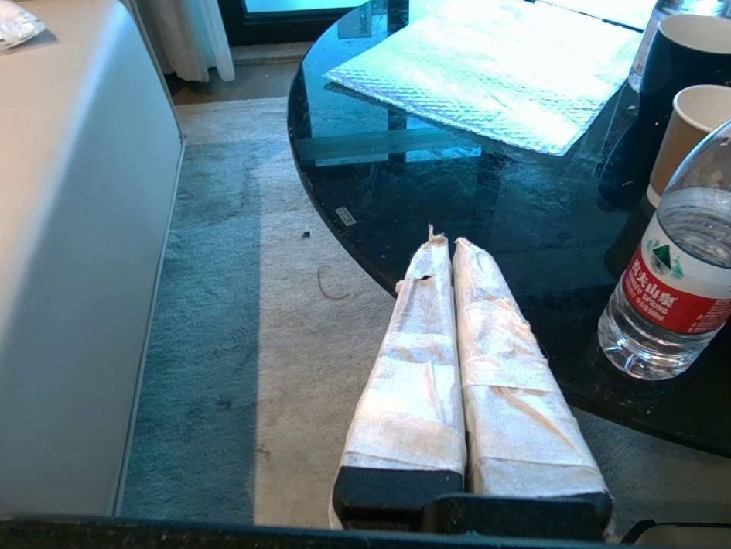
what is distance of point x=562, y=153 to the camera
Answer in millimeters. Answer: 502 millimeters
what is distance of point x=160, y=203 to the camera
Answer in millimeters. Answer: 824 millimeters
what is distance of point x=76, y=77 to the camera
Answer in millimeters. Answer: 646 millimeters
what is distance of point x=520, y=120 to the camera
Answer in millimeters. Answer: 546 millimeters
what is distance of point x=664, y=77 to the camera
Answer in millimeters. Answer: 479 millimeters
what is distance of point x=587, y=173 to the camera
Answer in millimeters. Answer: 480 millimeters
